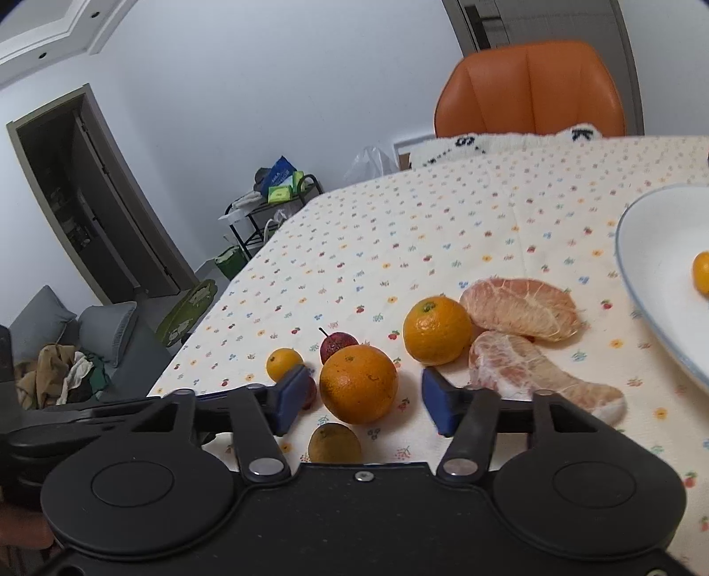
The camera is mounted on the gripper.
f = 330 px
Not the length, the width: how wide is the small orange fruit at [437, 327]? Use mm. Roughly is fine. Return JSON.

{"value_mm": 37}

